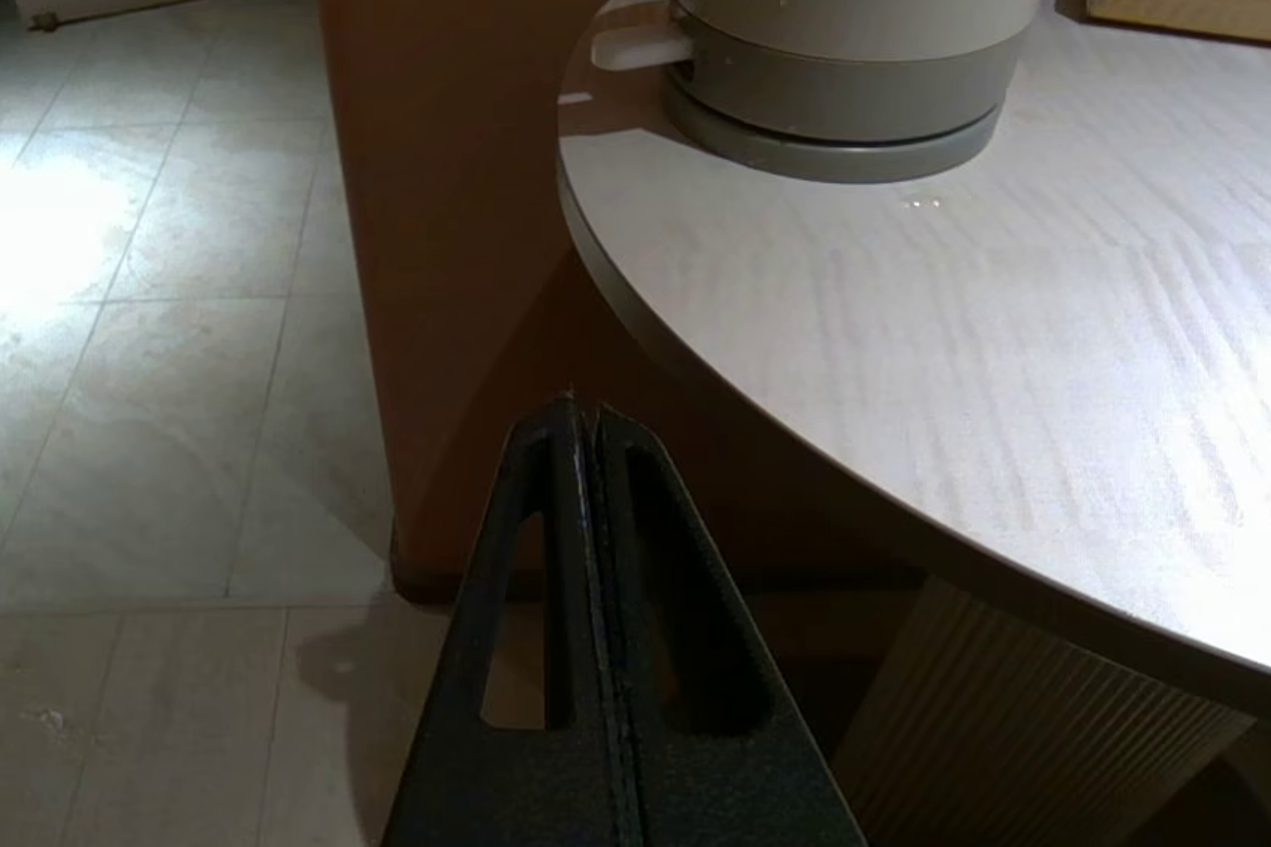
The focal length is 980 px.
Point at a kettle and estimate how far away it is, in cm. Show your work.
Position in the image: (842, 39)
Endpoints: (594, 56), (1016, 56)
Apparent span = 1016 - 594 = 422 px
True span ≈ 15.5 cm
Distance from the camera = focal length × true span / apparent span = 980 × 15.5 / 422 = 36.0 cm
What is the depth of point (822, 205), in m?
0.366
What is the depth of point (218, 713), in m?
1.001
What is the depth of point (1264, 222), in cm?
35.1
